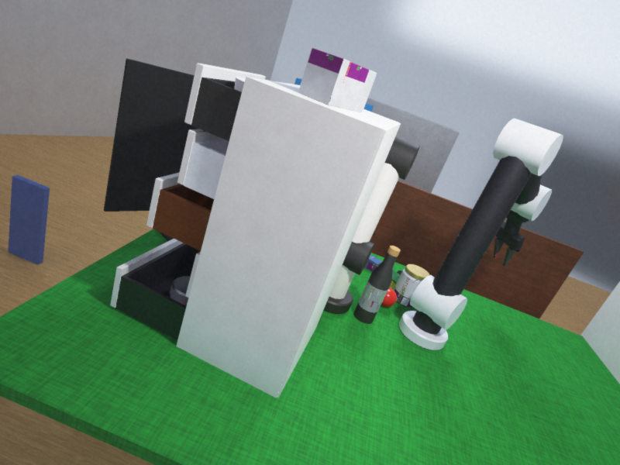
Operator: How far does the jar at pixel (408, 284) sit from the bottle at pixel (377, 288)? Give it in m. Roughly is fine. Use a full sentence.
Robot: A string stretched from the bottle at pixel (377, 288) to the jar at pixel (408, 284) would measure 0.22 meters.
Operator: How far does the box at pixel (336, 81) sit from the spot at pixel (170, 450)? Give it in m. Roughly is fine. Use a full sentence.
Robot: A string stretched from the spot at pixel (170, 450) to the box at pixel (336, 81) would measure 0.63 meters.
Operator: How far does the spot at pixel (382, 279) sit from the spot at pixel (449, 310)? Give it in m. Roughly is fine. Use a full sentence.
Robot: A string stretched from the spot at pixel (449, 310) to the spot at pixel (382, 279) would measure 0.19 meters.
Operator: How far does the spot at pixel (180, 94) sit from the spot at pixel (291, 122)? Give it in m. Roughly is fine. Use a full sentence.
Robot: A string stretched from the spot at pixel (291, 122) to the spot at pixel (180, 94) would measure 0.49 meters.
